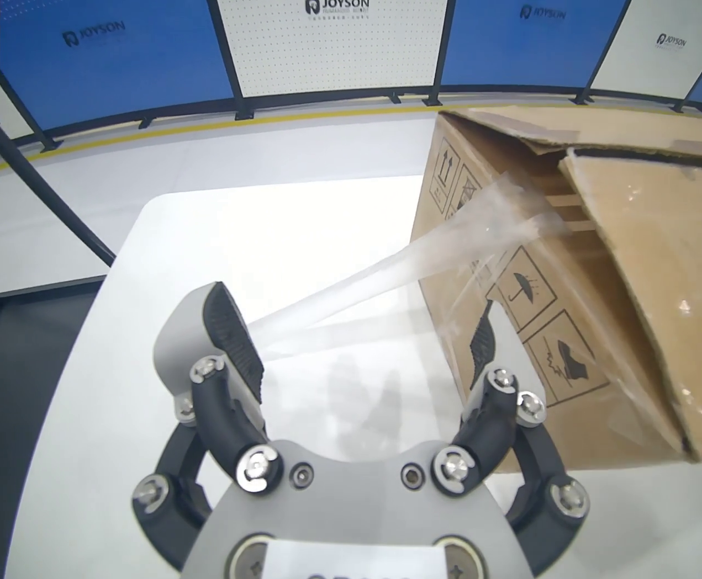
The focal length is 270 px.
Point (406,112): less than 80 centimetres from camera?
No
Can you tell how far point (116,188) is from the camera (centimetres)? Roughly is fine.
146 centimetres
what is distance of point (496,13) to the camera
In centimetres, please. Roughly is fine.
164 centimetres
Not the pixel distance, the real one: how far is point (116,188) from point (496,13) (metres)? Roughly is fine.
2.71 metres
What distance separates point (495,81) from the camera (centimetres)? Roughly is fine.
202 centimetres
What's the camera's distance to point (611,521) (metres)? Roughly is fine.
0.17 metres
